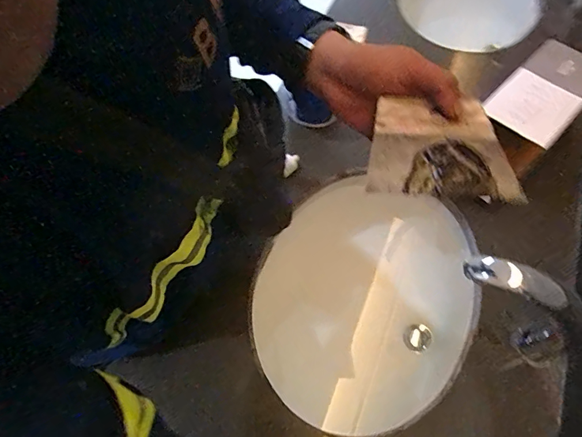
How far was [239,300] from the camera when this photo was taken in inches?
24.34

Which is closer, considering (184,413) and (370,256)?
(184,413)

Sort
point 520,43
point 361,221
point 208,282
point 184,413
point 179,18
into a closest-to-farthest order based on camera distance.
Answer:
point 179,18, point 184,413, point 208,282, point 361,221, point 520,43

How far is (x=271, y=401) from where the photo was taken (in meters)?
0.553

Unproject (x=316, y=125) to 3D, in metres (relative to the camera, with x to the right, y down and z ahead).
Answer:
(0.047, -0.173, 0.767)

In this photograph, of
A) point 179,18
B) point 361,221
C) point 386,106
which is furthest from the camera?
point 361,221

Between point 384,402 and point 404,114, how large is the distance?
1.773ft

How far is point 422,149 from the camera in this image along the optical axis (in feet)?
1.012

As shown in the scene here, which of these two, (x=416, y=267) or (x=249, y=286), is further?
(x=416, y=267)

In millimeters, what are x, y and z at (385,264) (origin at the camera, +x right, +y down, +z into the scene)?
(190, 94, 830)

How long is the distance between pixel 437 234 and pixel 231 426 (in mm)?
515

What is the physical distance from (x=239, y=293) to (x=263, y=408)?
164 millimetres

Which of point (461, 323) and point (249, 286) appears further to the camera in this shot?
point (461, 323)

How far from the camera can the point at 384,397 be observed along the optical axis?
70.1cm

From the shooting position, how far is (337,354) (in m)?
0.718

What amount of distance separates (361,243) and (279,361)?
29.9 cm

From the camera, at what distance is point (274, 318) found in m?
0.722

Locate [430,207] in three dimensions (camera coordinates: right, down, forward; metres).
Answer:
(0.277, -0.022, 0.814)

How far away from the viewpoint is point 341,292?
79.0 cm

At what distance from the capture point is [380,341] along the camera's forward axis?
0.765 m

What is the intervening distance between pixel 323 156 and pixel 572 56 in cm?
45.1

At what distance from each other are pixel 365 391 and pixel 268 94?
0.516 m

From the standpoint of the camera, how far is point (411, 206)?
836 millimetres
